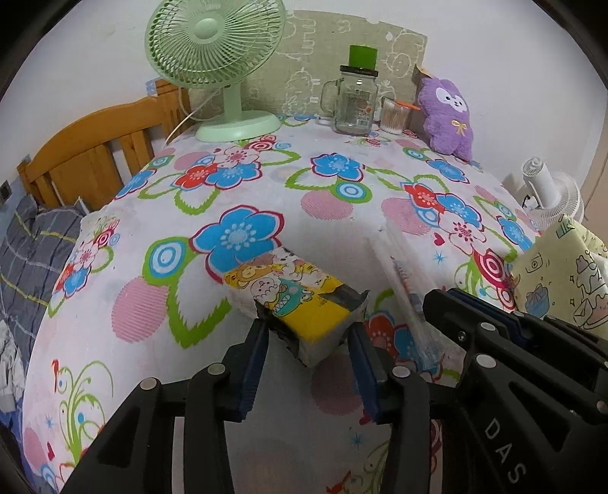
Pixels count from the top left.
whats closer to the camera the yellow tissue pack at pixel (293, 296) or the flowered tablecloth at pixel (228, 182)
yellow tissue pack
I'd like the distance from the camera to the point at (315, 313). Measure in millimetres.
106
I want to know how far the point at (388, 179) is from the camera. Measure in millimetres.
281
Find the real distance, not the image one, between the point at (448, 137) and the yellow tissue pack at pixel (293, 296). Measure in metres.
0.490
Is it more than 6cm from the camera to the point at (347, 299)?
Yep
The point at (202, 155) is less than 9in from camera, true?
Nope
